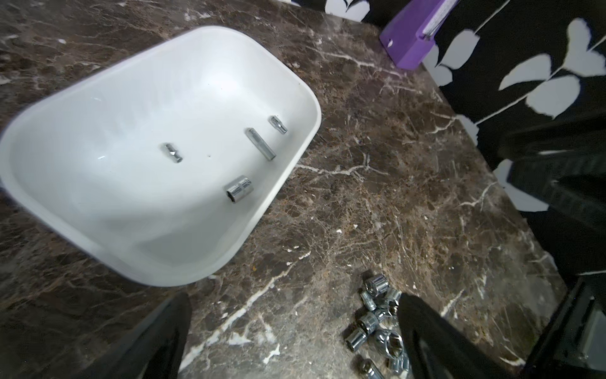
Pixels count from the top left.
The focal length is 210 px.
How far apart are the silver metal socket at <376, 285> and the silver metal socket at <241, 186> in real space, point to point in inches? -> 7.6 inches
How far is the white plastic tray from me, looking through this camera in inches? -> 8.4 inches
